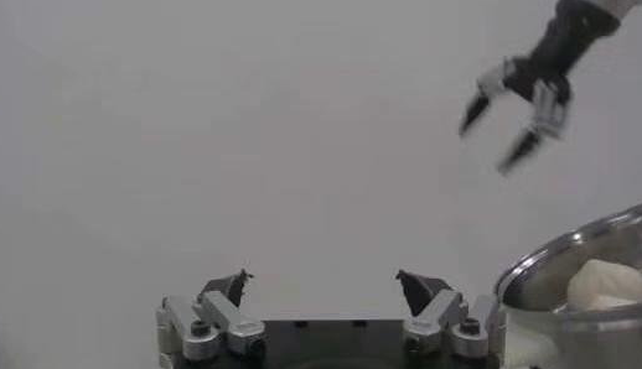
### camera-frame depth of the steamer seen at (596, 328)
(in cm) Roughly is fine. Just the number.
32

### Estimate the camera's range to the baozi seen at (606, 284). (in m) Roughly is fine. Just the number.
0.44

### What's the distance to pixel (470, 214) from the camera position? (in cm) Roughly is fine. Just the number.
70

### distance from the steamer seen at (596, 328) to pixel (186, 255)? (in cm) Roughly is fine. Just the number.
59

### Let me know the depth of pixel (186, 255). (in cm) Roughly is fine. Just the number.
70

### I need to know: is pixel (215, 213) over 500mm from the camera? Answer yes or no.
yes

